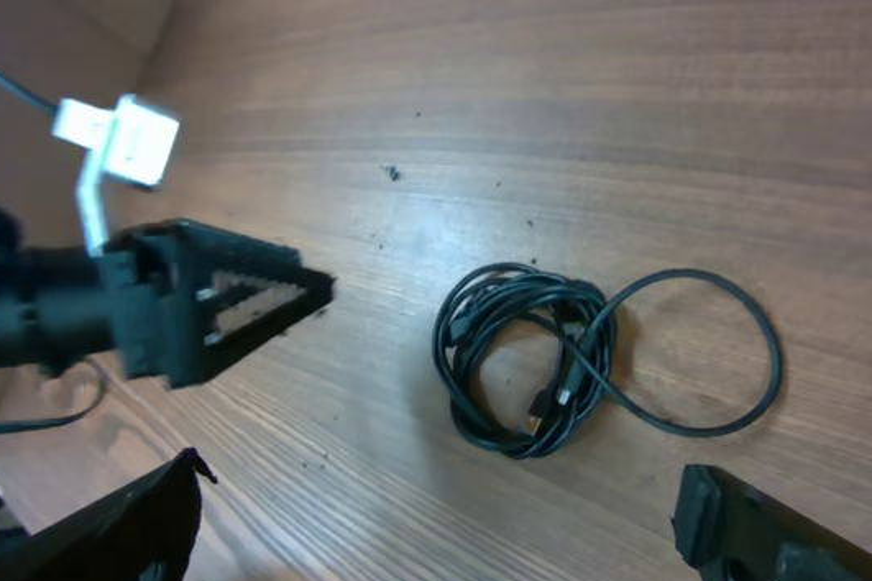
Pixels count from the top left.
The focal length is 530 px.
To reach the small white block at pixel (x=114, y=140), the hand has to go left.
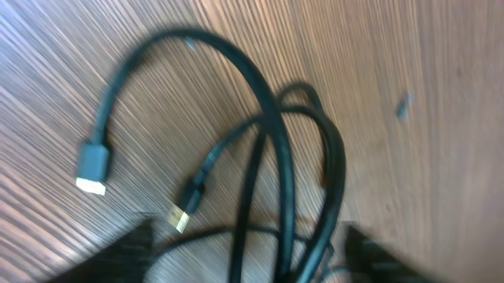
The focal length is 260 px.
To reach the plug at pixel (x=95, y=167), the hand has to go left.
